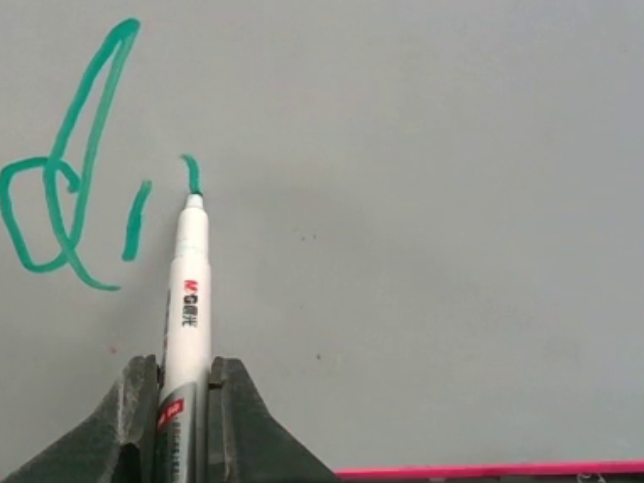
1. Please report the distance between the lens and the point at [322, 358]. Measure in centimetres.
about 23.7 centimetres
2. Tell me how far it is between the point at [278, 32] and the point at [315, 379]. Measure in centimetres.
about 11.3 centimetres
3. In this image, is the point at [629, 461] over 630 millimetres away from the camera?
no
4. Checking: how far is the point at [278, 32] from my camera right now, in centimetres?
about 18.1 centimetres
